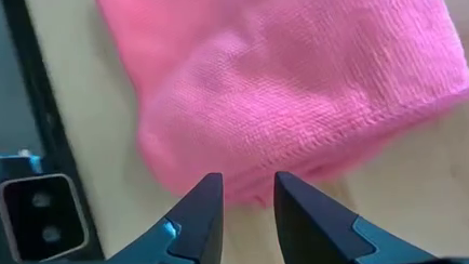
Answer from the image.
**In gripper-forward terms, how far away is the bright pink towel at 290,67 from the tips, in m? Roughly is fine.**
0.05

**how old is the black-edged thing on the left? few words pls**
Can't tell from the photo.

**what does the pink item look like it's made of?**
It looks like a soft, textured fabric.

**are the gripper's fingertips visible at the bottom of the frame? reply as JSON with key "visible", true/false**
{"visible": true}

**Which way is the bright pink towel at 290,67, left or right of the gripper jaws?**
right

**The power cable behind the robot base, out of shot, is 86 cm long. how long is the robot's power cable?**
The power cable is 86 cm long.

